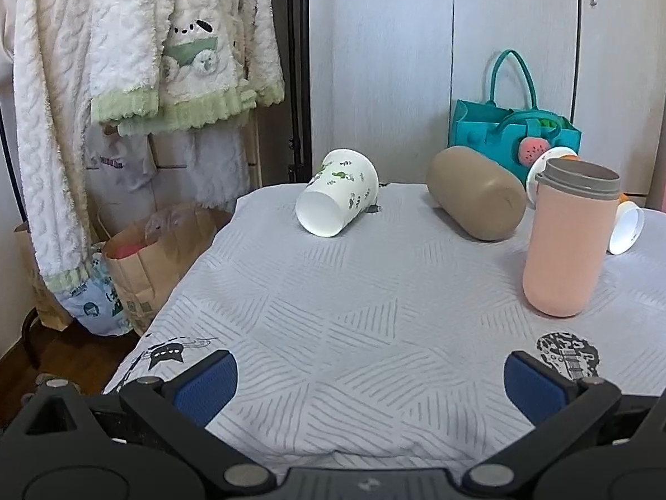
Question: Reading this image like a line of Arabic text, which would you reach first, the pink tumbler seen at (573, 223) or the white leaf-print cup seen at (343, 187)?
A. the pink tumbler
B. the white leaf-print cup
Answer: A. the pink tumbler

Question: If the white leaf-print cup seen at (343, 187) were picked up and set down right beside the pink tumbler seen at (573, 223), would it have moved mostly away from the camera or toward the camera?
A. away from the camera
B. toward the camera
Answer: B. toward the camera

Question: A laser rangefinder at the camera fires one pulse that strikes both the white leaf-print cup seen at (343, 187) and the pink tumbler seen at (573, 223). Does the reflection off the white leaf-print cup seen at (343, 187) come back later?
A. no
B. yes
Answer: B. yes

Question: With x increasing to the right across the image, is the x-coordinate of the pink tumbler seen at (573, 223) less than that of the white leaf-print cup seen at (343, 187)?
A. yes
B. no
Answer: B. no

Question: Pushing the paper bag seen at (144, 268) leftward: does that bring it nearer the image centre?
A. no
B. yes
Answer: A. no

